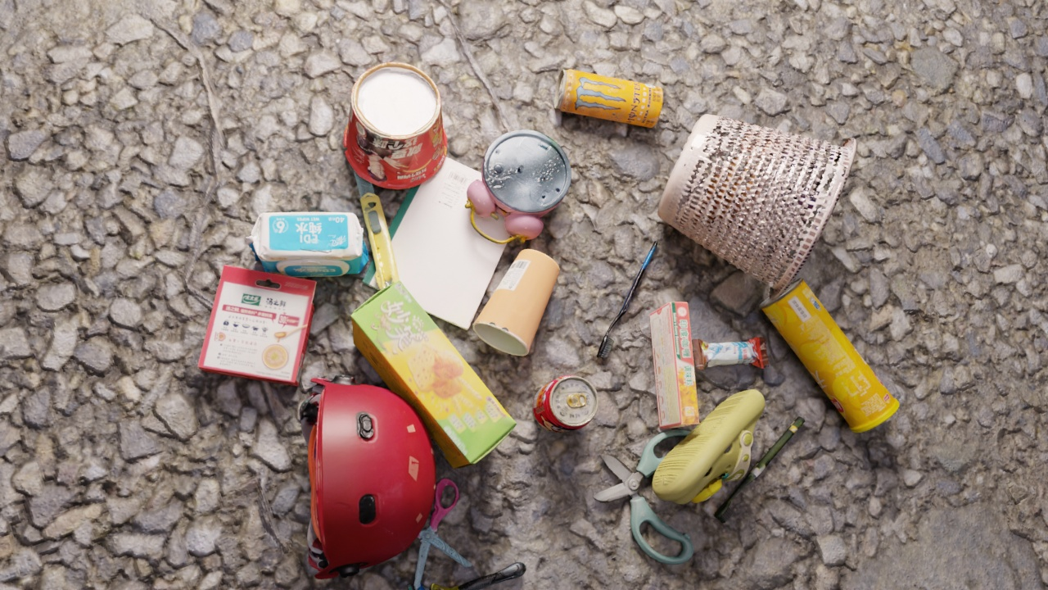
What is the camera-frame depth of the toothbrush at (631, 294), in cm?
101.9
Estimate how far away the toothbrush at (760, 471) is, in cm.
99.9
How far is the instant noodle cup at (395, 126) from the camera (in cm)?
95.9
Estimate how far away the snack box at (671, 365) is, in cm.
97.4
